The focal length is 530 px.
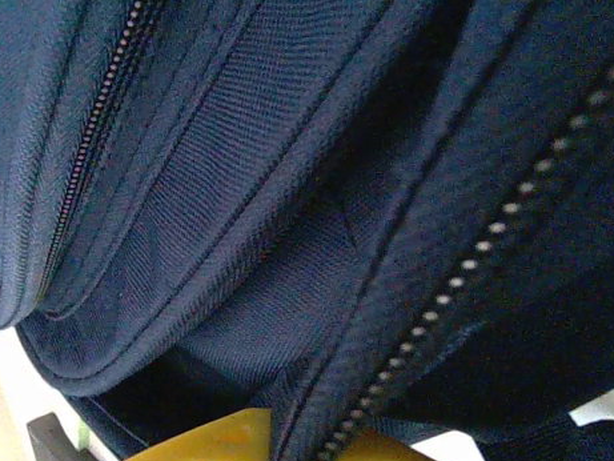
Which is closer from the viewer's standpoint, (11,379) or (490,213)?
(490,213)

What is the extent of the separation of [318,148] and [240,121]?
0.016 meters

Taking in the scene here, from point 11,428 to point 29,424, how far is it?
0.291 m

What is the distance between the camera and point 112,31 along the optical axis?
0.291 ft

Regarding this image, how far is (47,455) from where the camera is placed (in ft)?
1.579

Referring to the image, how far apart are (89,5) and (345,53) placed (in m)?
0.049

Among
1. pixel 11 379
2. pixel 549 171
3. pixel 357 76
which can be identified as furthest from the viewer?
pixel 11 379

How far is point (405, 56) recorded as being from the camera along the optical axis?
64mm

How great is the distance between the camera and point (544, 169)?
0.047 meters

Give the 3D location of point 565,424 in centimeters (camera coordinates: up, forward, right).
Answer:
(-3.8, 10.3, 5.0)

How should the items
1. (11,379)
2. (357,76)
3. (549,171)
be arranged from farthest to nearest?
(11,379) > (357,76) > (549,171)

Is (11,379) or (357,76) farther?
(11,379)

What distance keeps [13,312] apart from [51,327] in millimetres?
12

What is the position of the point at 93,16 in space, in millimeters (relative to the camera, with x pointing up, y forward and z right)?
(37, 88, -37)

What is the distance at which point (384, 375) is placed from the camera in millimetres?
56

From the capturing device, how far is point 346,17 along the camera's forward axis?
6.8 centimetres

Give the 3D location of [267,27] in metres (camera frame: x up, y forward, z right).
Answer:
(0.029, 0.076, -0.006)

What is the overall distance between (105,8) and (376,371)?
73mm

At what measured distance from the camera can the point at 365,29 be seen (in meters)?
0.066

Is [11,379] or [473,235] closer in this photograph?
[473,235]

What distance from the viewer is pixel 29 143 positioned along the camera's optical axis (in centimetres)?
10.4

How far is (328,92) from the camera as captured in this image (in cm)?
7.0
